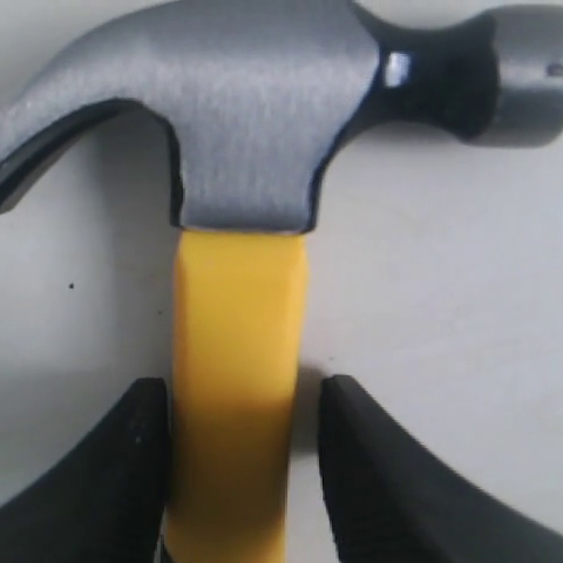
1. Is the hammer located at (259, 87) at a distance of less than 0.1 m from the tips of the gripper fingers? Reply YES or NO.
YES
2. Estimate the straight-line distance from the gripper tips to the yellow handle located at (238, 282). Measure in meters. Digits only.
0.04
